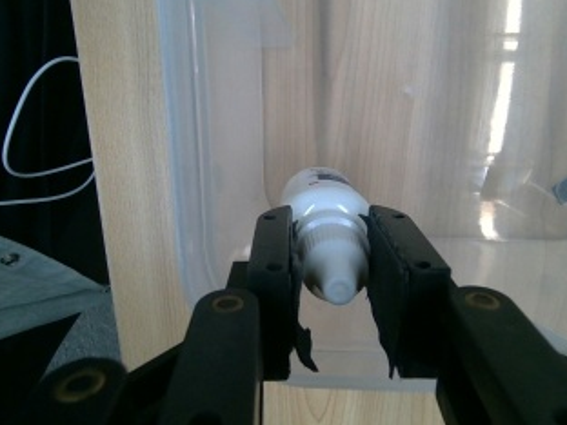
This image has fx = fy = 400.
> Tell me: pixel [17, 320] or pixel [144, 46], which is nearer the camera?
(a) pixel [17, 320]
(b) pixel [144, 46]
b
> Determine whether the small white bottle at [328, 235] or pixel [57, 331] is closer to the camera.
(a) pixel [57, 331]
(b) the small white bottle at [328, 235]
b
> Estimate the distance that separates pixel [57, 331] and pixel [144, 46].
(a) 13.8 inches
(b) 26.7 inches
a
> What's the 3D distance pixel [546, 282] to the small white bottle at [328, 235]?
(a) 3.7 inches
(b) 6.6 inches
b
> Estimate, in the real 3D scene, the distance from pixel [402, 240] to pixel [200, 106].
(a) 1.2 inches
(b) 2.6 inches
(c) 11.4 inches
(d) 5.4 inches
d
> How far is pixel [402, 240] from where the picture was taken?
(a) 3.3 inches
(b) 4.7 inches
a
